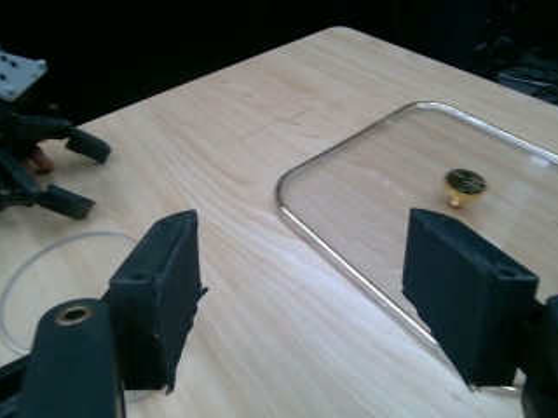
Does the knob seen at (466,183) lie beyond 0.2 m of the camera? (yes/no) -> Yes
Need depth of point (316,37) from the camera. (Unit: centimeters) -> 59.1 cm
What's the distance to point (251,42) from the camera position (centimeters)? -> 141.3 cm
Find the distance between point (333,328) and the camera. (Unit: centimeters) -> 25.9 cm
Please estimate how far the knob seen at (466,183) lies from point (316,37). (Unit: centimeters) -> 38.3 cm
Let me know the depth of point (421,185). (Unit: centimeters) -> 35.4 cm
